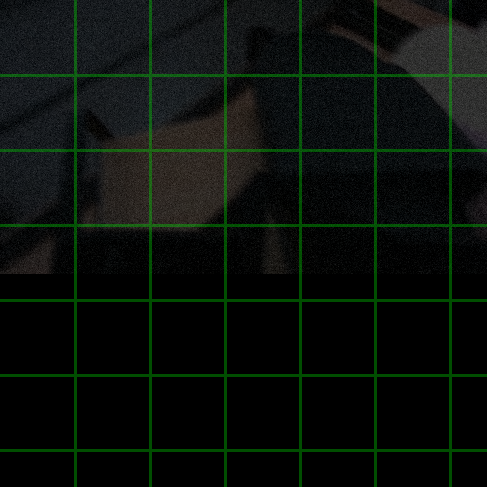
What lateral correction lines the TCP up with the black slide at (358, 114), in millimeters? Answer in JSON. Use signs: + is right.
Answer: {"right_mm": 43}
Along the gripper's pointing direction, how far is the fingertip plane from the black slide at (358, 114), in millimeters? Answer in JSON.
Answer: {"estimate_mm": 16}
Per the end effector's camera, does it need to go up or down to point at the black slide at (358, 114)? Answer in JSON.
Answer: {"estimate": "up"}
